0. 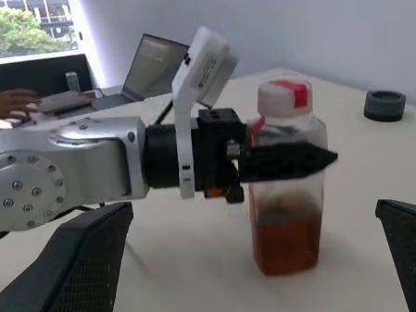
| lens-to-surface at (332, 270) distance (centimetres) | 30.8 |
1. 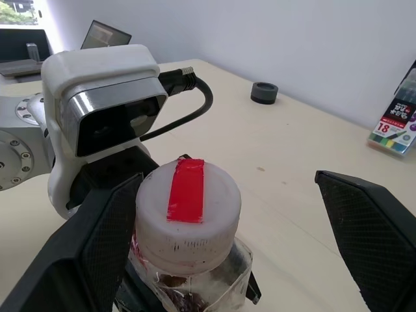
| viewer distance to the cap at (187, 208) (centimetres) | 9.0 |
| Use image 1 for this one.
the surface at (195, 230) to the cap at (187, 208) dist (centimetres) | 0.9 |
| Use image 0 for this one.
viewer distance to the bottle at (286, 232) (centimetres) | 28.5 |
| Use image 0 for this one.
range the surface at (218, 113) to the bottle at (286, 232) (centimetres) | 10.8 |
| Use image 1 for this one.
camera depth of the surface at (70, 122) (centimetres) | 10.2 |
